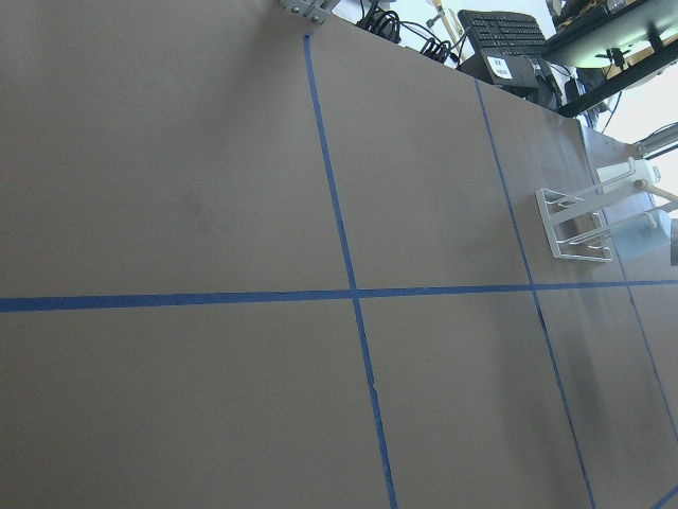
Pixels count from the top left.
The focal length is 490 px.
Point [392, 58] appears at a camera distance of 0.76 metres.
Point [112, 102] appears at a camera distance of 0.44 metres.
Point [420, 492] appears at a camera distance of 0.53 metres.
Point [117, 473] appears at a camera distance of 0.36 metres.
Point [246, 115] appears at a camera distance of 0.54 metres.
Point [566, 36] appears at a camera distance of 1.09 metres.
